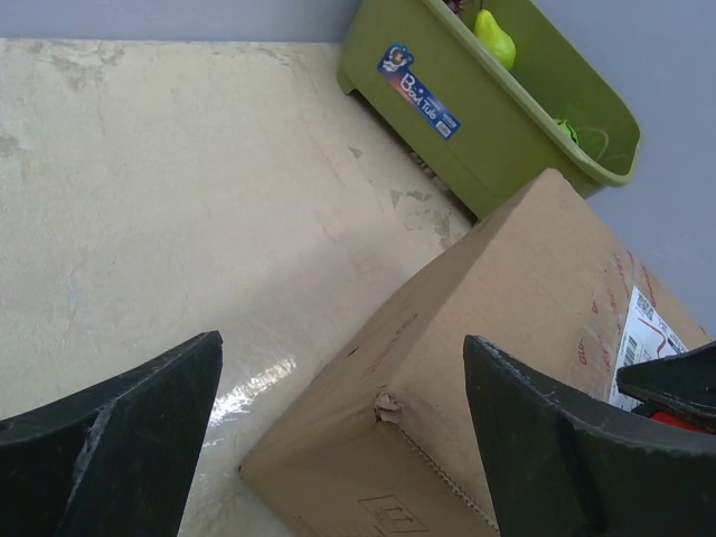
Would you say the box near (371, 455) is less than 4 centimetres from the gripper's fingertips?
Answer:
No.
